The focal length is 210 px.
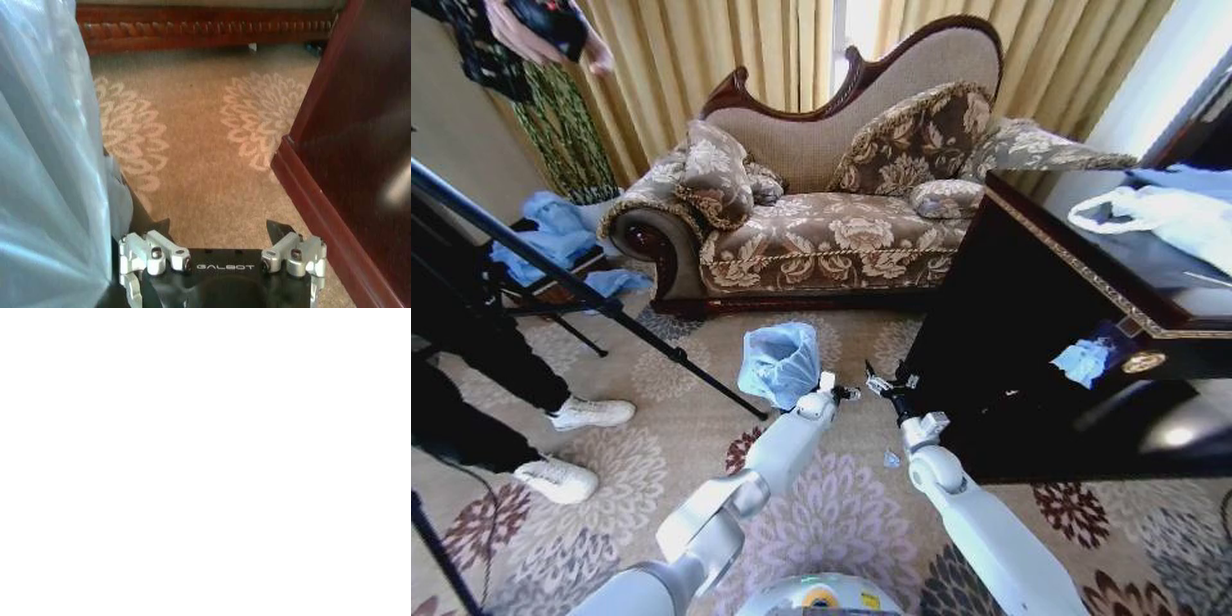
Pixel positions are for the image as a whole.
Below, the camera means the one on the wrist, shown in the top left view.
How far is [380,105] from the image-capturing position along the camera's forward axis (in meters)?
0.315

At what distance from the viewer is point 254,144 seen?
0.548 meters

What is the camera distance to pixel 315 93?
402 millimetres

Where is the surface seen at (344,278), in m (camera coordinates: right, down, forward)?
(0.246, 0.166, 0.376)

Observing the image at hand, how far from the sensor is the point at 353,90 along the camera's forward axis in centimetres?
34.4

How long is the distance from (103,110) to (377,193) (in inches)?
23.10

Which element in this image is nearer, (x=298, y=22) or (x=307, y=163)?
(x=307, y=163)

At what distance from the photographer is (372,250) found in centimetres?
34.0

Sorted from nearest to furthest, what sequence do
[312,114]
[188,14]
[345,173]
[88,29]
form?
[345,173], [312,114], [88,29], [188,14]

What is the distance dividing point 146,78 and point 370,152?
1.855ft

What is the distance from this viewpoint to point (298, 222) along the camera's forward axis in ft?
1.442

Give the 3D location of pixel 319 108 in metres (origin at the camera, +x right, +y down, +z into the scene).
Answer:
(0.213, -0.070, 0.402)

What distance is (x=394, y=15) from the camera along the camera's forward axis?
28.8 cm

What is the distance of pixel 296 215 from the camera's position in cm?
44.9

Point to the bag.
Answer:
(52, 167)

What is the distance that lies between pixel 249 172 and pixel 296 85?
0.435 meters

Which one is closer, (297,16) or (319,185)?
(319,185)

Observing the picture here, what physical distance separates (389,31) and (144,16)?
49.9 cm
